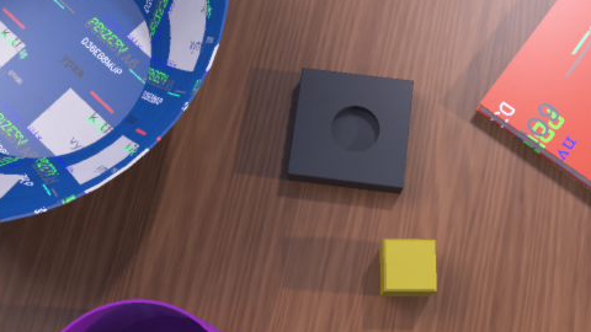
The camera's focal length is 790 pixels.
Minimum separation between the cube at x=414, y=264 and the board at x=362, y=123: 32 millimeters
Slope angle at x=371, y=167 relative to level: 0°
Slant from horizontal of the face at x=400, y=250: 0°
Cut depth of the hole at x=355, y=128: 6 millimeters
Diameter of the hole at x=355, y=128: 29 millimeters
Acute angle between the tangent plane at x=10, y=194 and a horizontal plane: 57°
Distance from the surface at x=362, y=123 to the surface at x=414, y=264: 93 millimeters
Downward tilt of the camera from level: 75°
